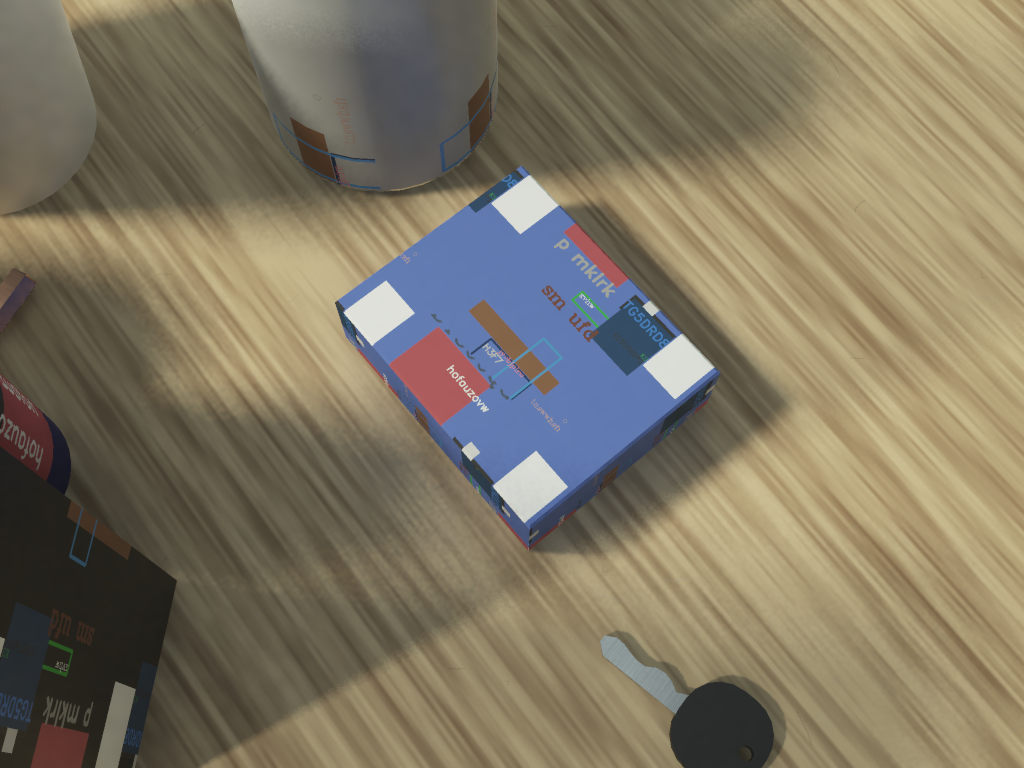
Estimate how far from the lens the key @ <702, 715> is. It's roughly 32.5cm from the lens.
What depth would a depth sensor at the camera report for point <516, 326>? 33.8cm from the camera.
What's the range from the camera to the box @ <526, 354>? The box @ <526, 354> sits about 33.5cm away.
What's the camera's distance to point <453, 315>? That's 33.9cm.
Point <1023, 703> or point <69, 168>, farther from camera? Point <69, 168>.
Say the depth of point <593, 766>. Close to 32.3cm.
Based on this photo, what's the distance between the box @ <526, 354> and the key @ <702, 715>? 10.8cm or so.
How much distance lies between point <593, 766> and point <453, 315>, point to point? It comes to 12.8cm.
